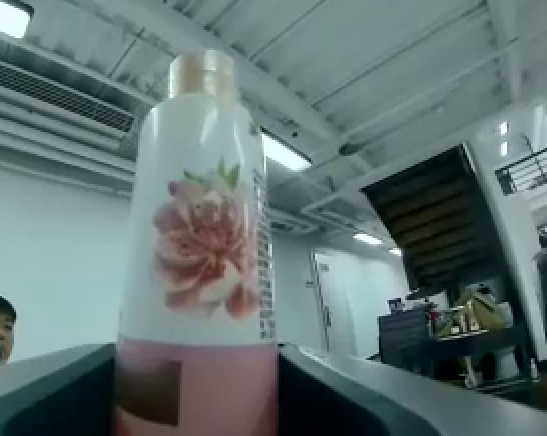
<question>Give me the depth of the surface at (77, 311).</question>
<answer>Approximately 79.4 in.</answer>
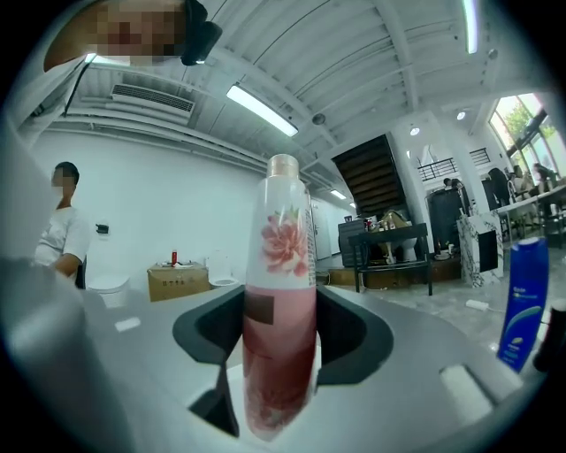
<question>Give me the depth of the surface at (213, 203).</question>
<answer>Approximately 85.4 in.</answer>
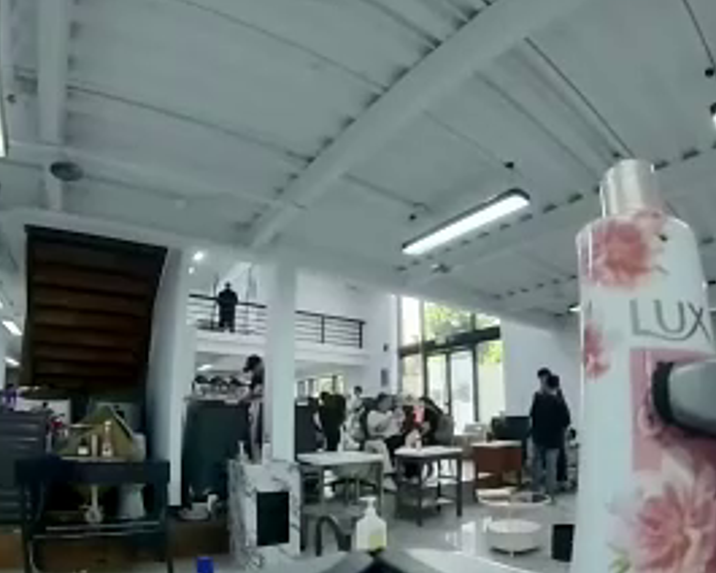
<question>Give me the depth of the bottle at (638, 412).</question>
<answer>Approximately 5.5 in.</answer>
